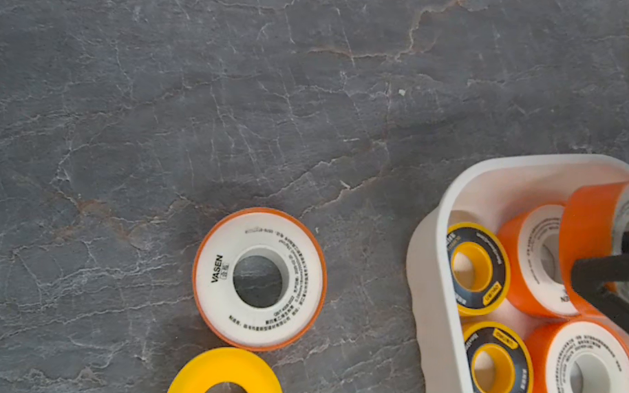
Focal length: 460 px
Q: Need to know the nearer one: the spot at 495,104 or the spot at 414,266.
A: spot at 414,266
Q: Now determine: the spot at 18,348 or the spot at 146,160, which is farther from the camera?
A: spot at 146,160
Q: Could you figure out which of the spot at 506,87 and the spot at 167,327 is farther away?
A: spot at 506,87
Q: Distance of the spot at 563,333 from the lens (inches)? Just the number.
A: 10.9
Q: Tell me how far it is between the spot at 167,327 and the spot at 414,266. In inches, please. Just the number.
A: 5.6
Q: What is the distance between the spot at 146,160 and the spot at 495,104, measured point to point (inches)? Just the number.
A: 9.8
